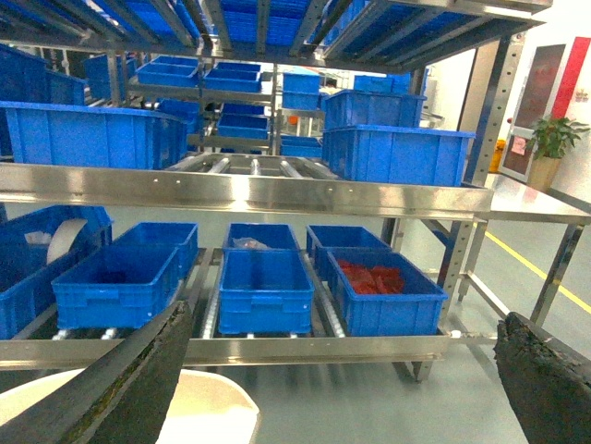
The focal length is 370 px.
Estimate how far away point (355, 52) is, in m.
1.77
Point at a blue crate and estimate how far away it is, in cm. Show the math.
Location: (261, 309)
Endpoints: (219, 291), (312, 293)
Span in the image = sqrt((312 - 219)^2 + (293 - 291)^2) = 93 px
Actual span ≈ 31.3 cm
Distance from the camera = focal length * actual span / span in the image = 370 * 31.3 / 93 = 124.5 cm
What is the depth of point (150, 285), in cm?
125.1
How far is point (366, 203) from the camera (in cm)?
109.4
